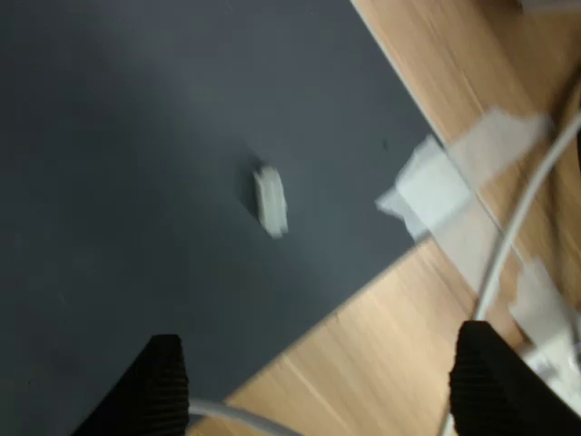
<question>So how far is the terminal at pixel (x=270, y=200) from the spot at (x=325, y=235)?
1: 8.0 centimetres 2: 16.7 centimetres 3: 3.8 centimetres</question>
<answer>3</answer>
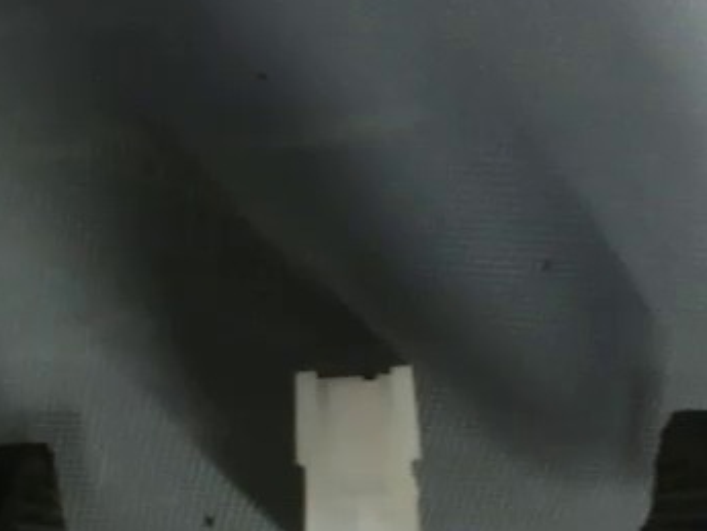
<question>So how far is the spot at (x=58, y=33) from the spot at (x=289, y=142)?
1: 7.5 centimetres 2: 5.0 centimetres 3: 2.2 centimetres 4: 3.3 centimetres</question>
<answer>3</answer>
